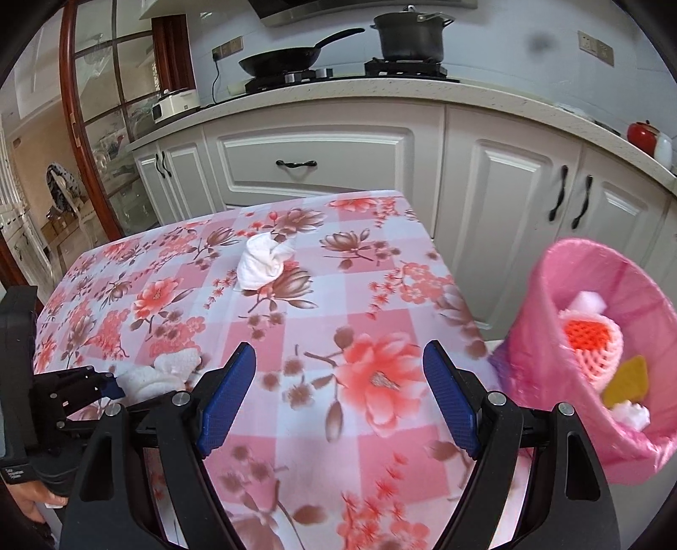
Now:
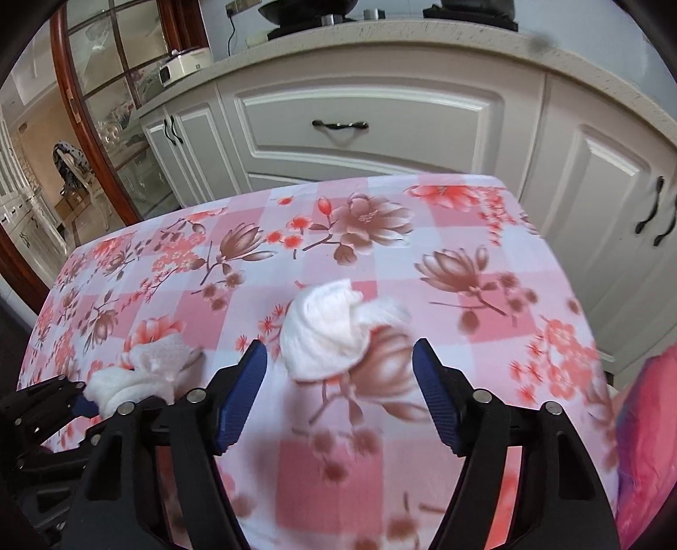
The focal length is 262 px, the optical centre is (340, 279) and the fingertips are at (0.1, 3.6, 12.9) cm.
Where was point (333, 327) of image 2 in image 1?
[260, 252]
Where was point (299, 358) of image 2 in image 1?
[245, 274]
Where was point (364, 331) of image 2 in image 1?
[279, 262]
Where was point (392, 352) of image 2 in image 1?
[297, 278]
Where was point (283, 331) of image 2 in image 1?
[238, 264]
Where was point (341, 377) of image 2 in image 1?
[268, 289]
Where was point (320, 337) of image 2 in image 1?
[254, 259]
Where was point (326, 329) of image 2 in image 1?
[256, 253]
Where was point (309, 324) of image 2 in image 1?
[249, 252]
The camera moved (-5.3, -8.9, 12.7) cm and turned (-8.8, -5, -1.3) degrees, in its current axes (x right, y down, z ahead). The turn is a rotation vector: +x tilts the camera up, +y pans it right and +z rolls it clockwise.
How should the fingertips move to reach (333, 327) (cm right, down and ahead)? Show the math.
In image 1: (260, 252)
Lens distortion: small
With the camera's turn undone = (260, 252) rotated by (8.8, 5, 1.3) degrees = (284, 210)
Disparity in y = 210 - 327 = -117 px
Pixels from centre = 210 - 279 = -69 px
Depth = (focal length * move down - pixels from centre * move ahead) / disparity = (262 * (-8.9) - (-69) * 12.7) / (-117) = (-2331.8 - (-876.3)) / (-117) = -1455.5 / (-117) = 12.4 cm
Right of the camera = (x - centre x) * depth / focal length = (333 - 340) * 12.4 / 262 = -0.3 cm
Down from the camera = (y - centre y) * depth / focal length = (327 - 279) * 12.4 / 262 = 2.3 cm
Offset = (right, down, depth) - fingertips = (-0.3, 2.3, 12.4) - (0.1, 3.6, 12.9) = (-0.4, -1.3, -0.5) cm
Would the fingertips close on that exact spot? maybe
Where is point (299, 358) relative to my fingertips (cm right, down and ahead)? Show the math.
In image 1: (245, 274)
Lens distortion: small
With the camera's turn undone = (245, 274) rotated by (8.8, 5, 1.3) degrees = (270, 232)
Disparity in y = 232 - 358 = -126 px
Pixels from centre = 232 - 279 = -47 px
Depth = (focal length * move down - pixels from centre * move ahead) / disparity = (262 * (-8.9) - (-47) * 12.7) / (-126) = (-2331.8 - (-596.9)) / (-126) = -1734.9 / (-126) = 13.8 cm
Right of the camera: about -2.2 cm
Down from the camera: about 4.3 cm
Offset = (right, down, depth) - fingertips = (-2.2, 4.3, 13.8) - (0.1, 3.6, 12.9) = (-2.3, 0.7, 0.9) cm
Would the fingertips close on that exact spot? maybe
